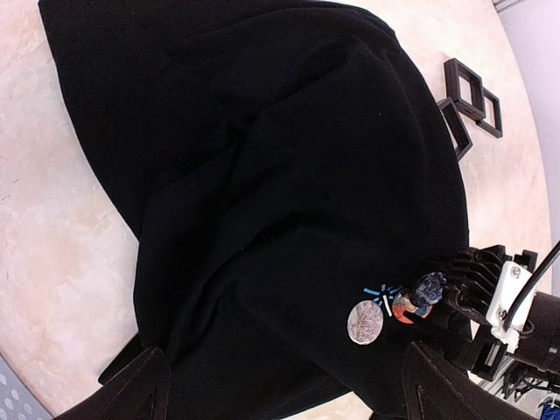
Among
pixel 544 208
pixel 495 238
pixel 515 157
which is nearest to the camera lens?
pixel 495 238

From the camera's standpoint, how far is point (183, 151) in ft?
0.71

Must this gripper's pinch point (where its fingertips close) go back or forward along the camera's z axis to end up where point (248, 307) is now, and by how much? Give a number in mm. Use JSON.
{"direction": "forward", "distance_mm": 104}

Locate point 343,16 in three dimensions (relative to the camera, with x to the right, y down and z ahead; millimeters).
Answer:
(61, -179, 246)

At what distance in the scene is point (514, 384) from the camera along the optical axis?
384 millimetres

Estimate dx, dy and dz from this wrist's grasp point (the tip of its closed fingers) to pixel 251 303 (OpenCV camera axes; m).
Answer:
(-0.019, 0.012, 0.106)

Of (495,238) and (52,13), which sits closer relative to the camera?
(52,13)

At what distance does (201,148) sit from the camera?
0.22 metres

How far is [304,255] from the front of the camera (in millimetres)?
234

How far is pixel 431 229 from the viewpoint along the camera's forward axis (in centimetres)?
26.6

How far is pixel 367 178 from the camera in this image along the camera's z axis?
26.5cm

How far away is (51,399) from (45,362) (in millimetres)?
36

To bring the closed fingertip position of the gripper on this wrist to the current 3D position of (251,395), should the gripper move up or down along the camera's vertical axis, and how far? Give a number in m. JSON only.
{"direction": "down", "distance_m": 0.103}

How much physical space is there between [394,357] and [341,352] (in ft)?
0.23

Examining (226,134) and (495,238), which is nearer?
(226,134)

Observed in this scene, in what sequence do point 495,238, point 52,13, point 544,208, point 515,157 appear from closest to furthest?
point 52,13, point 495,238, point 515,157, point 544,208

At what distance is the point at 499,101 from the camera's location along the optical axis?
393 millimetres

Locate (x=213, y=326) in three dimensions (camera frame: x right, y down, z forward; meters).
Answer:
(-0.043, 0.080, 0.191)

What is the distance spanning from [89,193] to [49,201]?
0.113 ft

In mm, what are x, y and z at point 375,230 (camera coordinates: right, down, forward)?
(88, 22, 267)

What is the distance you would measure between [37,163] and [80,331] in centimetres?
13.3

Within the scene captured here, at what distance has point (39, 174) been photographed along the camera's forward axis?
0.18 m

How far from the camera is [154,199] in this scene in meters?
0.20

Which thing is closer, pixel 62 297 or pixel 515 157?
pixel 62 297

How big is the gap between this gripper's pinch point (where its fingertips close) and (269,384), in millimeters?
165

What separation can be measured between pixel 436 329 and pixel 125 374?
254mm

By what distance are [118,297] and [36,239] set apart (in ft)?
0.26
